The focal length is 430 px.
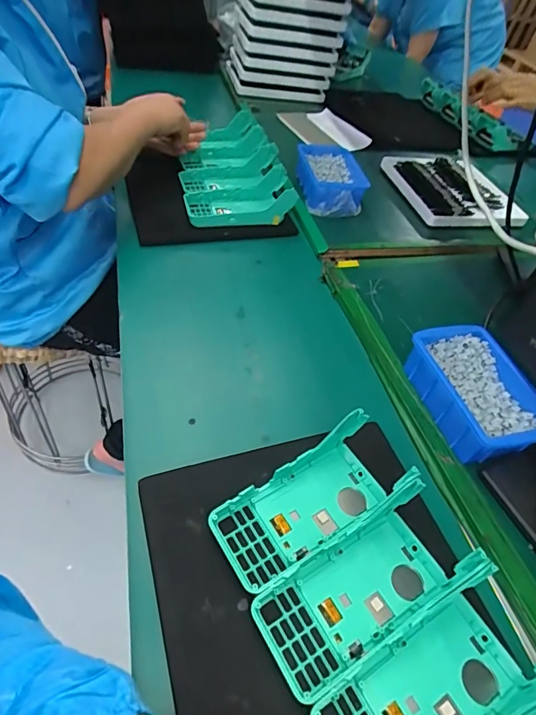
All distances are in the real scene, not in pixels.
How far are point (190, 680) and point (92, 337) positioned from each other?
574mm

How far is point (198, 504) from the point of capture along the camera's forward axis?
1.256ft

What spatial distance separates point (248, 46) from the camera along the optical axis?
964mm

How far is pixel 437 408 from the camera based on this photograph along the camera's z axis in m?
0.460

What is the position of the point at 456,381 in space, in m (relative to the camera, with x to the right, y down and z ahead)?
(0.206, 0.026, 0.479)

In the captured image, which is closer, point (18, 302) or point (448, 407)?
point (448, 407)

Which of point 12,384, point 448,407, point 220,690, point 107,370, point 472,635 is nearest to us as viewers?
point 220,690

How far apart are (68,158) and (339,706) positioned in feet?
1.871

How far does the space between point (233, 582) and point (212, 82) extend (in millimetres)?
1201

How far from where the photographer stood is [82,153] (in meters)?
0.481

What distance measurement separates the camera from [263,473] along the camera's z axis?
0.409 metres

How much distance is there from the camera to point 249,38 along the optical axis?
37.05 inches

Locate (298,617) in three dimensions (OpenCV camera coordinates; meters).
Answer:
(0.023, 0.197, 0.332)

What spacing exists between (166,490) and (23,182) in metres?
0.384

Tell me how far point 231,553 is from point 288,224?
0.516 metres

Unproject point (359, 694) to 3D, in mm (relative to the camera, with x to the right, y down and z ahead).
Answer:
(63, 234, 302)

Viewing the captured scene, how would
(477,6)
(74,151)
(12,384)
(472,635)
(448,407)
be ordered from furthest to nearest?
(477,6) → (12,384) → (74,151) → (448,407) → (472,635)

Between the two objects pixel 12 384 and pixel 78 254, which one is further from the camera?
pixel 12 384

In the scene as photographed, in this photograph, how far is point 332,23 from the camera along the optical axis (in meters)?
0.977

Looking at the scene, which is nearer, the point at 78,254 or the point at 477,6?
the point at 78,254

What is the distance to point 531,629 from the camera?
13.92 inches

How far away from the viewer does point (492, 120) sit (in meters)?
1.078

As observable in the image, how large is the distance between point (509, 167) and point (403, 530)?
3.253 feet
